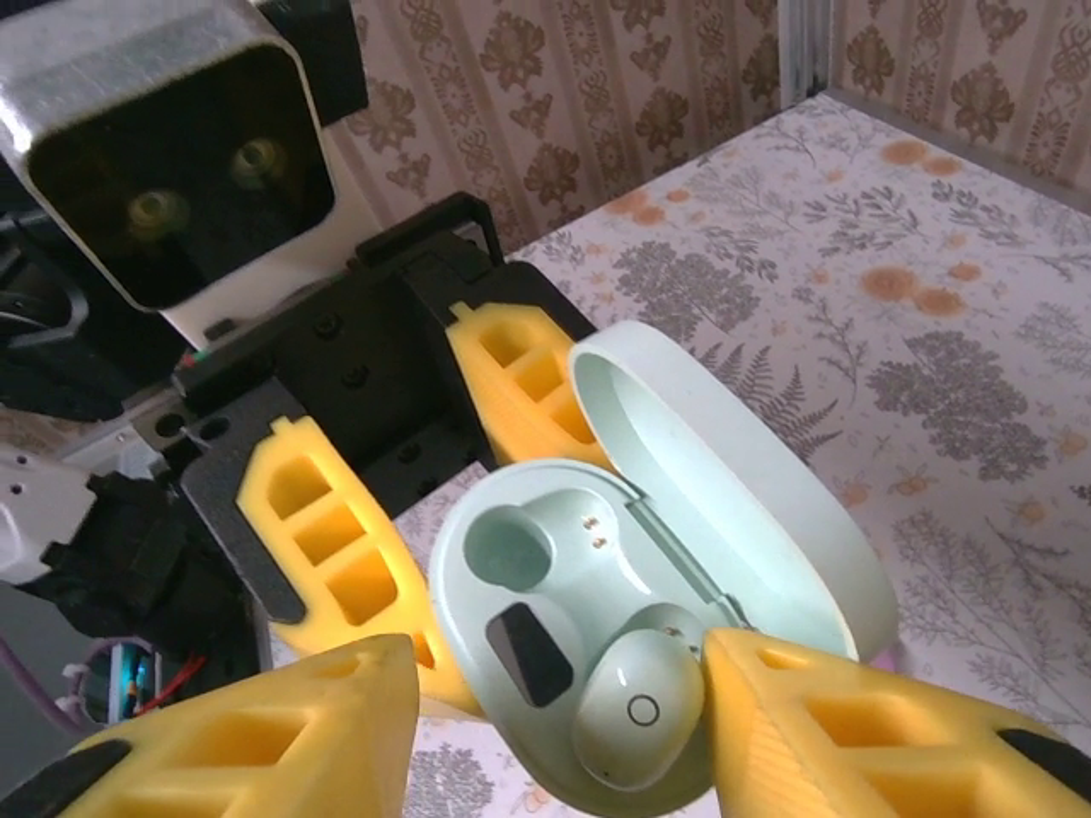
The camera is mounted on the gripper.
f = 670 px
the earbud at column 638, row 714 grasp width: 15 mm.
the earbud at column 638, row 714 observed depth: 86 mm.
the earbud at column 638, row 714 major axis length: 22 mm.
